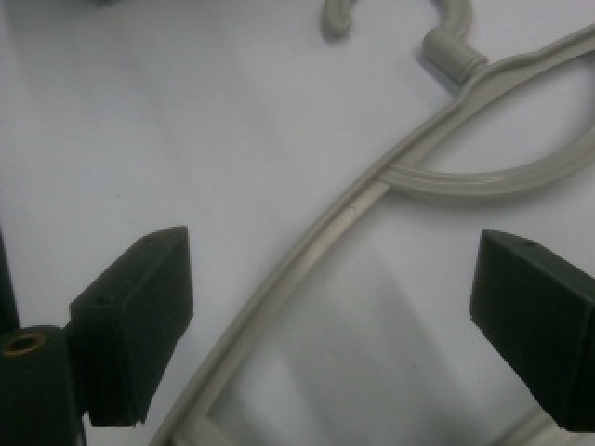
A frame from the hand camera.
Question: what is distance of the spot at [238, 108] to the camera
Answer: 17.3 centimeters

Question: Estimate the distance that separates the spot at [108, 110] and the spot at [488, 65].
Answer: 16.1 centimeters

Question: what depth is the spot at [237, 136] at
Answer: 16.8 centimeters

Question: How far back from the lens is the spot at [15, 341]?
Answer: 6.4 centimeters

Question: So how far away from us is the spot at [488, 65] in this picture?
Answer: 16.2 centimeters

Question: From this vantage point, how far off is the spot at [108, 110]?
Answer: 17.7 centimeters

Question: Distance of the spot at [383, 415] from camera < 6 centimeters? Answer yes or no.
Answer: no

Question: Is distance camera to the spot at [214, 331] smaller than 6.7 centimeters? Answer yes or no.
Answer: no

